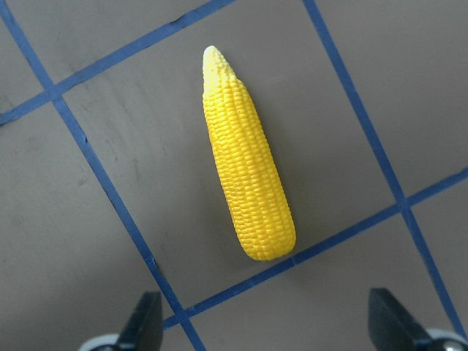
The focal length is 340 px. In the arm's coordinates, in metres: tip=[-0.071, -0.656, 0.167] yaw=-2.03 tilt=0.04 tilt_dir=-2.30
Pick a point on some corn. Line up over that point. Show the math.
Corn: at (256, 197)
Where the gripper would land: (245, 230)
Offset right in the image ≈ 0.008 m
Offset up in the image ≈ 0.027 m
Image right, in the arm's axes = (cos(yaw), sin(yaw)) = (cos(-2.03), sin(-2.03)) = (-0.443, -0.896)
Image up, in the arm's axes = (-sin(yaw), cos(yaw)) = (0.896, -0.443)
Move = offset right × image right + offset up × image up = 0.008 × (-0.443, -0.896) + 0.027 × (0.896, -0.443) = (0.021, -0.019) m
Target = tip + move = (-0.071, -0.656) + (0.021, -0.019) = (-0.050, -0.675) m
Length of the move = √(0.021² + (-0.019)²) = 0.028 m
Already lined up (within 0.02 m)? 0.028 ≥ 0.02, so no
